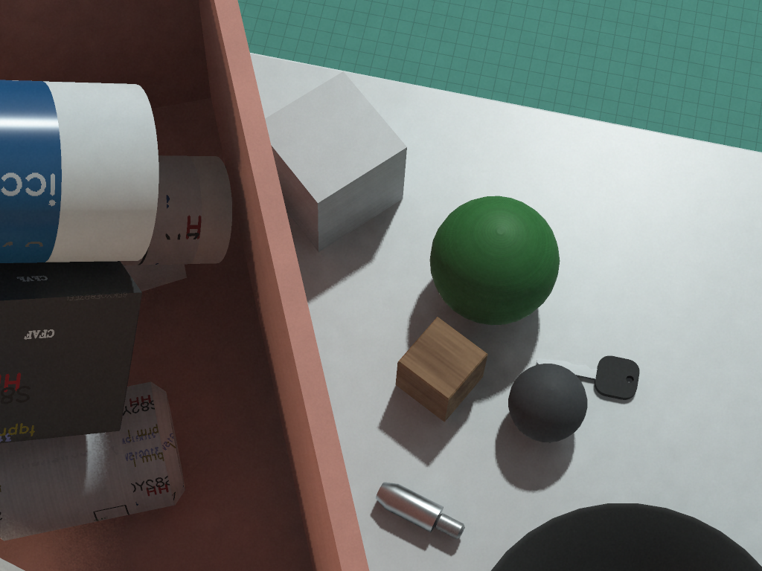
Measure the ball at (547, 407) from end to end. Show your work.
Physical size ≈ 3.9 cm
Edges: (547, 363), (547, 442)
Size in the image = 442 - 363 = 79 px
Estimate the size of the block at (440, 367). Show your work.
Physical size ≈ 4.2 cm
Edges: (416, 400), (464, 337)
Size in the image = √((464 - 416)² + (400 - 337)²) = 79 px
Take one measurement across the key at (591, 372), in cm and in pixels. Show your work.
Physical size ≈ 5.4 cm
Edges: (536, 361), (638, 382)
Size in the image = √((638 - 536)² + (382 - 361)²) = 104 px
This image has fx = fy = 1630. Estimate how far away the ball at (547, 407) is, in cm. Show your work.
Distance = focal length · physical size / size in the image = 1630 · 3.9 / 79 = 80.5 cm
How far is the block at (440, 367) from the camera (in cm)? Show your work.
Distance = focal length · physical size / size in the image = 1630 · 4.2 / 79 = 86.7 cm
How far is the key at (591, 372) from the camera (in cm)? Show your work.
Distance = focal length · physical size / size in the image = 1630 · 5.4 / 104 = 84.6 cm
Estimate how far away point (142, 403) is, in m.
0.774
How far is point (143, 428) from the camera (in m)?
0.766
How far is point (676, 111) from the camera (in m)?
1.705
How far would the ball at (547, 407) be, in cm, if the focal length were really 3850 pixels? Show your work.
Distance = focal length · physical size / size in the image = 3850 · 3.9 / 79 = 190.1 cm
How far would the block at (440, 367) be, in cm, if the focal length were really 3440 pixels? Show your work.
Distance = focal length · physical size / size in the image = 3440 · 4.2 / 79 = 182.9 cm
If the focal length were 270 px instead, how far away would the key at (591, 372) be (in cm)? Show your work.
Distance = focal length · physical size / size in the image = 270 · 5.4 / 104 = 14.0 cm
